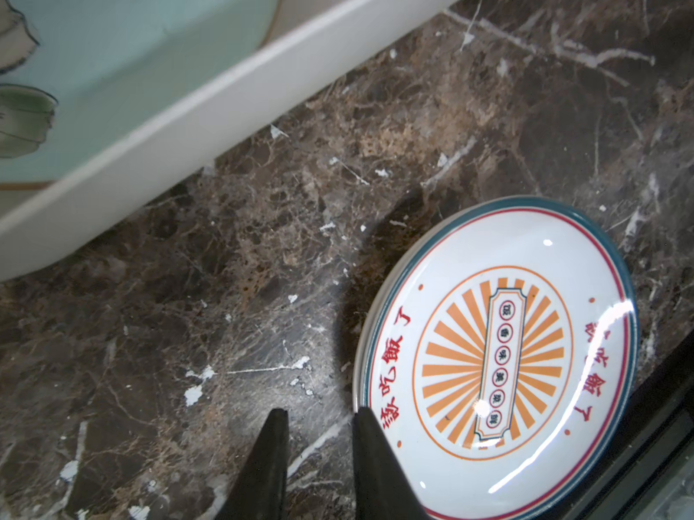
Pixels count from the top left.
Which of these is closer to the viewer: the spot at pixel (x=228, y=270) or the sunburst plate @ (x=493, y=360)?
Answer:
The spot at pixel (x=228, y=270)
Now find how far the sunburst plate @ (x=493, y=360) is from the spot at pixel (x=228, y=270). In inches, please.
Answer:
6.4 inches
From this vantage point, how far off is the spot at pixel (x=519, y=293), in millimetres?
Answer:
185 millimetres
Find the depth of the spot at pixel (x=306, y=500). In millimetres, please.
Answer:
167 millimetres
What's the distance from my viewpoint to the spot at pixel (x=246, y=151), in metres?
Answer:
0.137 metres
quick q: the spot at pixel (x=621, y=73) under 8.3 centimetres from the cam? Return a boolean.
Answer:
False
